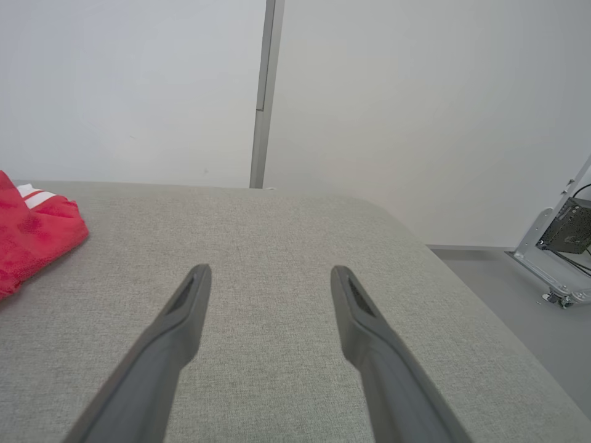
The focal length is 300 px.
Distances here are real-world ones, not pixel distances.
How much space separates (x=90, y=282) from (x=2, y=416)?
10.8 centimetres

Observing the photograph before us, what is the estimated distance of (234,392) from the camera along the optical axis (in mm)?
186

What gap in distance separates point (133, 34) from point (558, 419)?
28.62 inches

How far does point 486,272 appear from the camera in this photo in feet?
3.448

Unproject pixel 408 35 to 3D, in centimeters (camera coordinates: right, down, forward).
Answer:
(23.1, -38.2, 66.9)

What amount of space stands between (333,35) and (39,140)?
0.607m

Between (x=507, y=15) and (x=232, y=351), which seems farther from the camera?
(x=507, y=15)

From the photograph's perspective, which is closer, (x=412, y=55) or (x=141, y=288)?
(x=141, y=288)

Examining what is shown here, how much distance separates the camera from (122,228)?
0.305 meters

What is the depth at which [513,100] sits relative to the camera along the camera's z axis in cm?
79.6

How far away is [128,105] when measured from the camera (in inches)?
21.93

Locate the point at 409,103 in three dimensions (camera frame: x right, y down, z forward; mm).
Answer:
(259, -269, 739)

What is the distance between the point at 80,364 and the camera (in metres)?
0.177

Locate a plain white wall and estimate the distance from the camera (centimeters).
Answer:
(58, 92), 51.6 centimeters

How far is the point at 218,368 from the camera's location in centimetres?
19.7

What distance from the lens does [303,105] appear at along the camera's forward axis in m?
0.685

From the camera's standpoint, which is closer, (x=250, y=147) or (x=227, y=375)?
(x=227, y=375)

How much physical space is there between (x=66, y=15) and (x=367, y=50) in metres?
0.552
